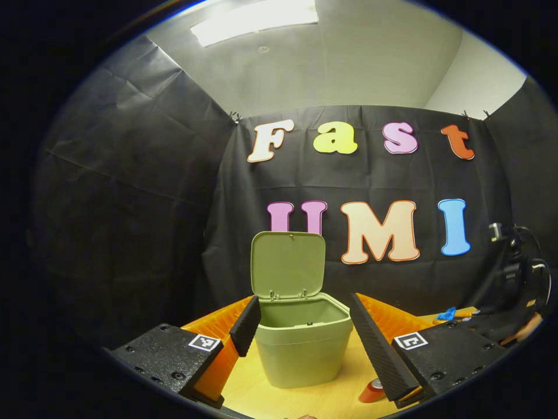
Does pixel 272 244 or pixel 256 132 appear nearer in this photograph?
pixel 272 244

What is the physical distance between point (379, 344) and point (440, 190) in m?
0.87

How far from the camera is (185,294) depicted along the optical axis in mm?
723

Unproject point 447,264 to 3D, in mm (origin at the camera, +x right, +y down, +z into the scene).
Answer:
(694, 265, 503)

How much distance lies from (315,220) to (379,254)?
0.33 m

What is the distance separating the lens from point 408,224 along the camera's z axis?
62.8 cm

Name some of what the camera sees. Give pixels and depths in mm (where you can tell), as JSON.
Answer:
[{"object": "green bin", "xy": [303, 347], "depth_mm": 256}, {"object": "red pop can", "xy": [371, 391]}, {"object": "blue paper", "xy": [447, 315]}]

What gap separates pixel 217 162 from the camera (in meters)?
1.01

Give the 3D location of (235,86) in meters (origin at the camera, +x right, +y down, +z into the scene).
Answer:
(-0.648, -1.793, 1.871)

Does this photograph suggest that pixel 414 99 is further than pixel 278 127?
Yes

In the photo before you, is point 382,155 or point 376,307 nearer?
point 376,307

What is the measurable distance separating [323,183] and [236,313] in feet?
2.56

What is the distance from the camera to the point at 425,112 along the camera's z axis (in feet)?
2.30

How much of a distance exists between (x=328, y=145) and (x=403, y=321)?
938 millimetres

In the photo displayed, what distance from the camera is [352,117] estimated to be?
878 mm

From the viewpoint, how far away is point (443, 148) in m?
0.62

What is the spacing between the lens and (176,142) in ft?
2.28

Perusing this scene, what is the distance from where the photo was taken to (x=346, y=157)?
0.82 meters
